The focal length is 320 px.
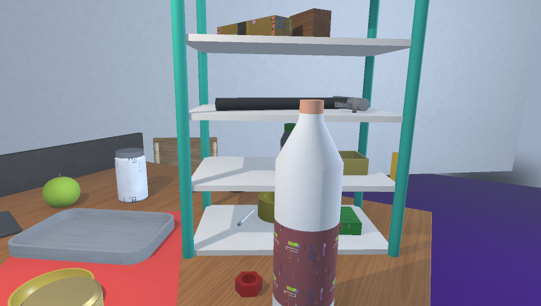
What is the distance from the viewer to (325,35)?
580mm

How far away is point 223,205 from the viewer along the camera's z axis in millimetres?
831

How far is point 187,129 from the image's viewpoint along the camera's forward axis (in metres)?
0.55

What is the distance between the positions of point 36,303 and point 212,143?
185.7cm

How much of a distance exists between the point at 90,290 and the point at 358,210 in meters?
0.64

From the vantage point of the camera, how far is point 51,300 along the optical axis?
0.32m

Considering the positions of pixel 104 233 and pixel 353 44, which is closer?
pixel 353 44

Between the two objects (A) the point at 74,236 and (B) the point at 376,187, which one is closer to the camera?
(B) the point at 376,187

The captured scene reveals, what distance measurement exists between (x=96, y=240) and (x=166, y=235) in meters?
0.14

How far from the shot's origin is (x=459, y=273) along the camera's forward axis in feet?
6.89

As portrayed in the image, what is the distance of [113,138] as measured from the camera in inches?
46.77

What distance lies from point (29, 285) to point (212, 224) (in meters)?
0.34

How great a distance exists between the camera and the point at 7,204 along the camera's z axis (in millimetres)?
838

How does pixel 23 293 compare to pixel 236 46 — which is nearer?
pixel 23 293

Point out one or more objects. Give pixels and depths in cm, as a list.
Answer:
- tray (94, 236): 67.1 cm
- block (312, 23): 56.5 cm
- hammer (282, 103): 63.3 cm
- bottle (307, 212): 37.9 cm

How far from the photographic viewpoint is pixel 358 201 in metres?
0.84

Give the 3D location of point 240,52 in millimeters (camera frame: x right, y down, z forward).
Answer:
(-68, -230, 722)

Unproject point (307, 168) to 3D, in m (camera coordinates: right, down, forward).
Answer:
(0.043, 0.018, 0.368)
